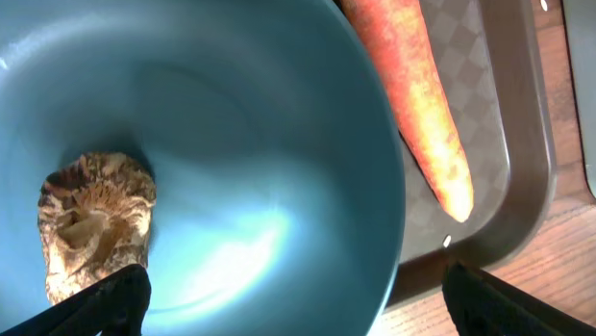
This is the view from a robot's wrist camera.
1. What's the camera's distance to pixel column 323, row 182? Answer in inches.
around 5.3in
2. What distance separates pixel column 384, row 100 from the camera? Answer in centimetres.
around 10.3cm
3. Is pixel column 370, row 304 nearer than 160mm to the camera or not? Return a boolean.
true
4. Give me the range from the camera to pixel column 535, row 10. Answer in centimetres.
around 16.8cm
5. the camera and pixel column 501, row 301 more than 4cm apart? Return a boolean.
true
